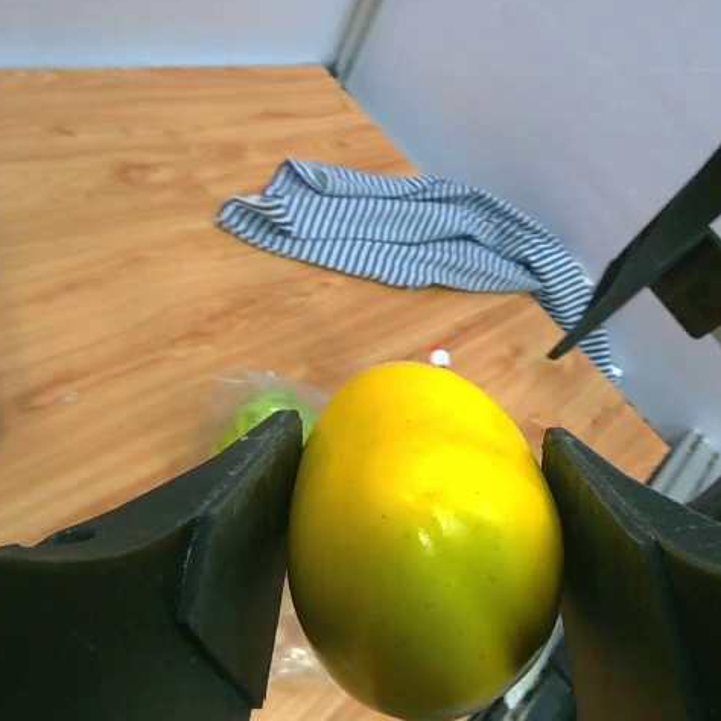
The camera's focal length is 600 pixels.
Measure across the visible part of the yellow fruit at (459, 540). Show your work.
Real size ≈ 5.0 cm
Edges: (289, 540), (560, 540)
Size in the image = 560 - 289 = 271 px
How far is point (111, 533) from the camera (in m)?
0.075
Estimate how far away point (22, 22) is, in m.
0.564
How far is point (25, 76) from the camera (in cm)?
56.8
